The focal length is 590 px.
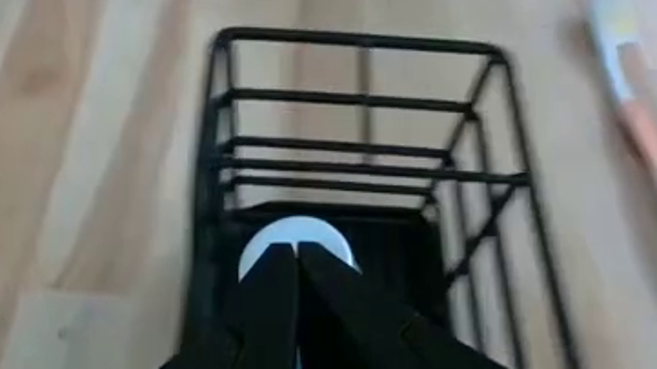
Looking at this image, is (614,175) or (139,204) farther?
(614,175)

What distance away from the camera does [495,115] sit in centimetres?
27.4

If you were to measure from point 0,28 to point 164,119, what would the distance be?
104mm

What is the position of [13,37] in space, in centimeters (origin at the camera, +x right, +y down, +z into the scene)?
(-15.4, -7.2, 27.0)

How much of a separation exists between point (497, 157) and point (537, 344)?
0.262 feet

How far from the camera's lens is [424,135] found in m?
0.27

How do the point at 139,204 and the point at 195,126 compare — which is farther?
the point at 195,126

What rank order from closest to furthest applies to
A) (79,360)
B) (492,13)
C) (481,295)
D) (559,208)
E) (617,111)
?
(79,360) → (481,295) → (559,208) → (617,111) → (492,13)

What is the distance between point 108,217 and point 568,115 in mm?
205

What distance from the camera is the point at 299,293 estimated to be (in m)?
0.09

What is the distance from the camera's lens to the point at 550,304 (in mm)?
228

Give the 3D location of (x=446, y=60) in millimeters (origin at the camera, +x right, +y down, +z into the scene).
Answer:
(55, -59, 290)

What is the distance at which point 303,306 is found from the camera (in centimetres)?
8.9

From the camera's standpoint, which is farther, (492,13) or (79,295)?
(492,13)

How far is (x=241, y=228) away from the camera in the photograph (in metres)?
0.22

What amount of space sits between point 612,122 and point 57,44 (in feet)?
0.85

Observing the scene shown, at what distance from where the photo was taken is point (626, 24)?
0.30 meters

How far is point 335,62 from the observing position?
28.2 centimetres

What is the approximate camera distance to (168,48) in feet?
0.91

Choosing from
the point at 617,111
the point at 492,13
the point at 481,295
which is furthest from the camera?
the point at 492,13

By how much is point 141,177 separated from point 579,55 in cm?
21.5

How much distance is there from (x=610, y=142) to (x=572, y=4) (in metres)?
0.09

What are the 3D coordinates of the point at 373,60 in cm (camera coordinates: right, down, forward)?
(2.1, -5.9, 28.5)
